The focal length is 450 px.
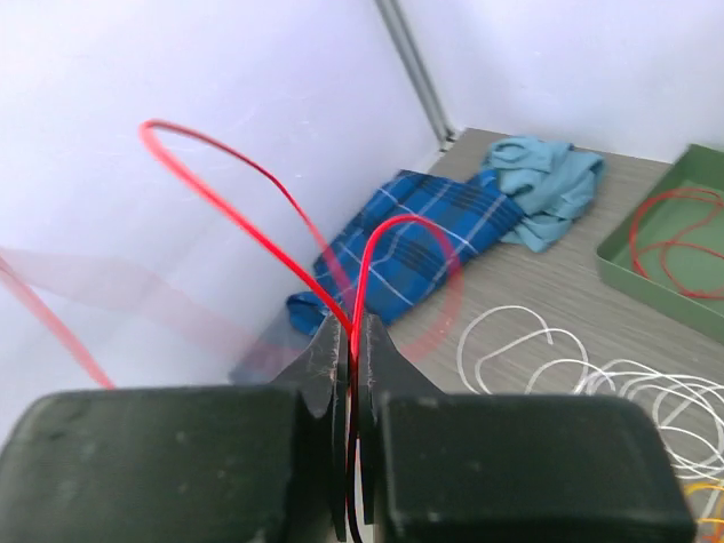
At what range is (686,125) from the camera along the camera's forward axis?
568mm

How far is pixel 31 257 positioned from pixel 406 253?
507 mm

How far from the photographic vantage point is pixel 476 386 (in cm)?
58.0

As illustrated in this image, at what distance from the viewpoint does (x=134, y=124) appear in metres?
0.590

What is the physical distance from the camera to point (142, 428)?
33mm

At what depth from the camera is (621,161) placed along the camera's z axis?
2.194ft

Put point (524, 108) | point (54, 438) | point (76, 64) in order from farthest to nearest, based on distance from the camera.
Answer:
1. point (524, 108)
2. point (76, 64)
3. point (54, 438)

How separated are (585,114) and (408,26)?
33.2 cm

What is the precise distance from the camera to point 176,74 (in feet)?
1.964

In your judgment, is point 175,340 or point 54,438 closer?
point 54,438

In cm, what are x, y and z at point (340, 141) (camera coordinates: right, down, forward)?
(-3.9, -23.2, 79.7)

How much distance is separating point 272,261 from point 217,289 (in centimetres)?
10.8

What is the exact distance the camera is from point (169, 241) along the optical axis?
2.218 feet

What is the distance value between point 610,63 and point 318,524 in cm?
67.9

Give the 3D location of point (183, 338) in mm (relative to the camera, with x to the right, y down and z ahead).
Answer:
(-299, 113, 750)

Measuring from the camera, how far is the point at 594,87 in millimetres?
617

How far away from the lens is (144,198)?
2.073ft

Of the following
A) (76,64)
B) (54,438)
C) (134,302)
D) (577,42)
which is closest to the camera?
(54,438)

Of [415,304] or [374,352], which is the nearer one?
[374,352]

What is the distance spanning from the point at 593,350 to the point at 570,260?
138 millimetres

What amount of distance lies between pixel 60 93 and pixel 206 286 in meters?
0.333

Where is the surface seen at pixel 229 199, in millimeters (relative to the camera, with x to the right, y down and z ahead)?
(-210, -114, 710)

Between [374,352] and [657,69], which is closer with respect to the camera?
[374,352]
